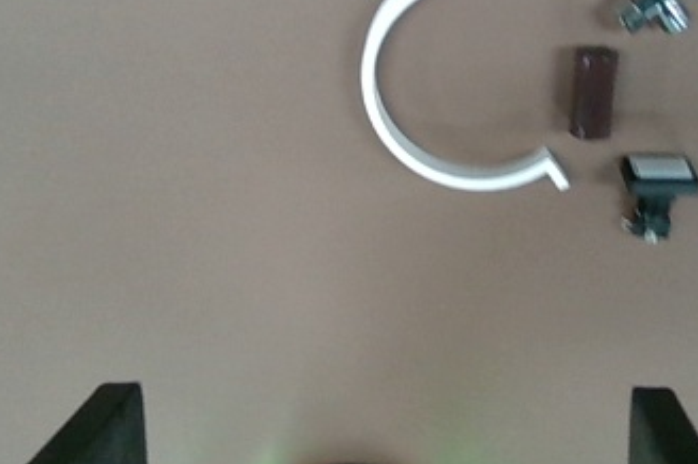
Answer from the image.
In camera coordinates, the white curved clamp near (467, 177) has a depth of 0.593 m.
In the left-right direction, the white curved clamp near (467, 177) is displaced from the claw by 0.030 m to the right.
